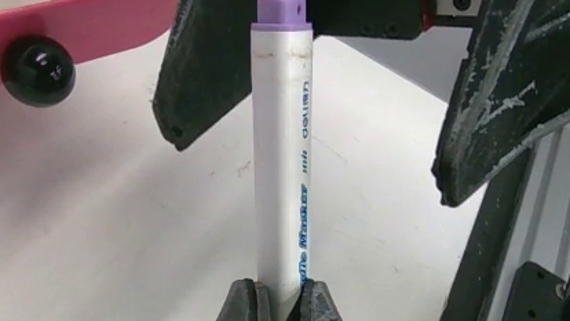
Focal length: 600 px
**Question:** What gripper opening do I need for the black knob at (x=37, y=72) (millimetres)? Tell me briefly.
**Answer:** Edge to edge, the black knob at (x=37, y=72) spans 29 millimetres.

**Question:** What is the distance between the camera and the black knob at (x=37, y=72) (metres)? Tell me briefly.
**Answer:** Relative to the camera, the black knob at (x=37, y=72) sits at a depth of 0.245 metres.

